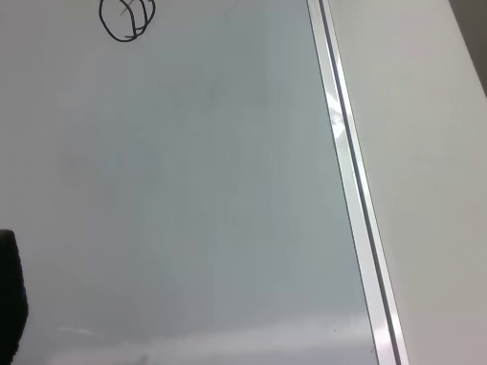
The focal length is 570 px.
the whiteboard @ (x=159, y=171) depth along approach from fingertips (inches) = 10.4
sideways offset of the whiteboard from fingertips (inches; use signs: + is right) = -2.6
